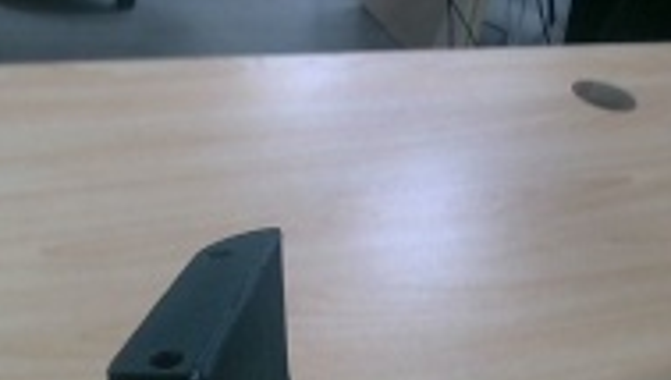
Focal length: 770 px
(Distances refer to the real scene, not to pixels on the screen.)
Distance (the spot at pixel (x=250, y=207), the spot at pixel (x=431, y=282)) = 9.7 cm
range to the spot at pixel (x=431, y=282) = 35.3 cm
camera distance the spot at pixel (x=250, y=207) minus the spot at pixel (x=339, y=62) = -15.7 cm
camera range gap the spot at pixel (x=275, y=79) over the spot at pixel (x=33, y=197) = 13.4 cm
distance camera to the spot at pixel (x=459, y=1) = 178.8 cm
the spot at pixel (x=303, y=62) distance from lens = 53.3 cm
